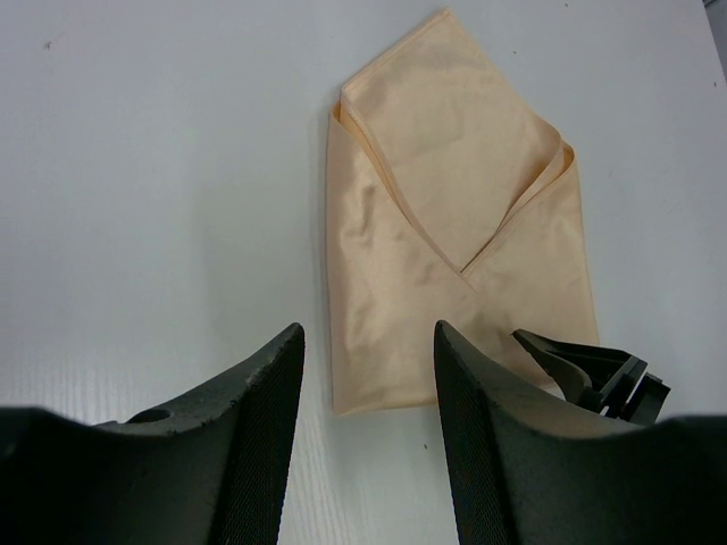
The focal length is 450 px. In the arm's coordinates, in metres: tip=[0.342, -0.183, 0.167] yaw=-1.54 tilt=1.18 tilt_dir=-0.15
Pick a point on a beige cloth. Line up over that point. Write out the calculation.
Beige cloth: at (456, 226)
Going straight down, the gripper lands at: (271, 360)
Offset right in the image ≈ 0.143 m
Offset up in the image ≈ 0.111 m
Image right, in the arm's axes = (cos(yaw), sin(yaw)) = (cos(-1.54), sin(-1.54)) = (0.031, -1.000)
Image up, in the arm's axes = (-sin(yaw), cos(yaw)) = (1.000, 0.031)
Move = offset right × image right + offset up × image up = 0.143 × (0.031, -1.000) + 0.111 × (1.000, 0.031) = (0.115, -0.140) m
Target = tip + move = (0.342, -0.183) + (0.115, -0.140) = (0.457, -0.323) m
Distance to move = √(0.115² + (-0.140)²) = 0.181 m
Already lined up (within 0.02 m)? 0.181 ≥ 0.02, so no
